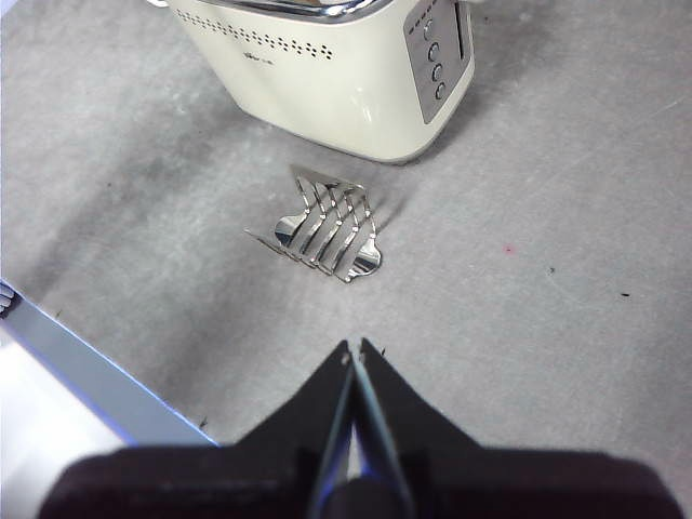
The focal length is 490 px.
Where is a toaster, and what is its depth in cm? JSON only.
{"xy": [363, 78], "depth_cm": 35.8}
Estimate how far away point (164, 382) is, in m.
0.435
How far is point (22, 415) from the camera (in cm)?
46.8
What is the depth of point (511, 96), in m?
0.464
